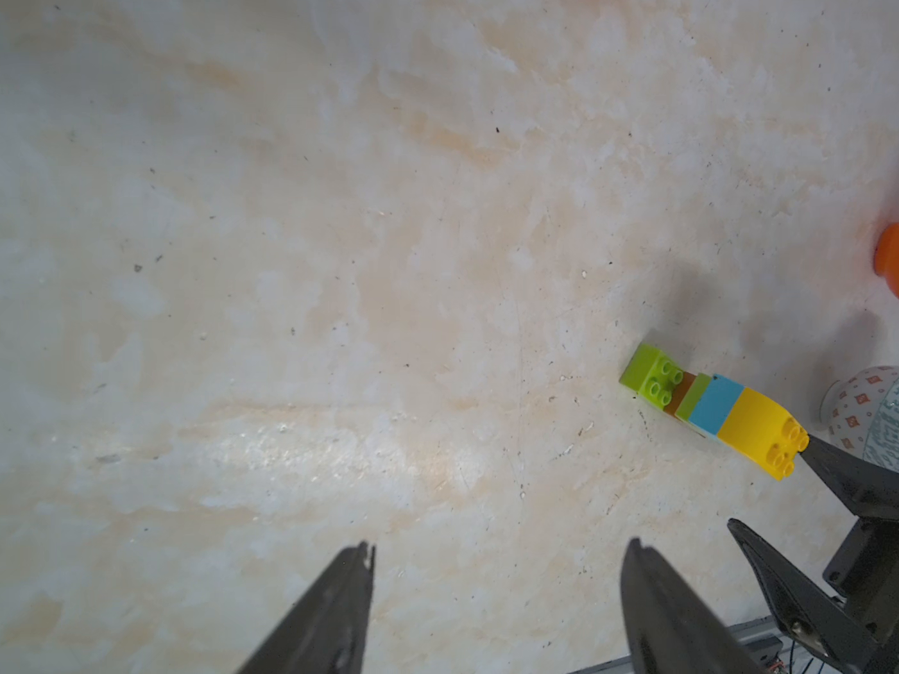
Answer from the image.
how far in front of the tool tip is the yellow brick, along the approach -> 0.119m
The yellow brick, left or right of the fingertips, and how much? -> 0.150m right
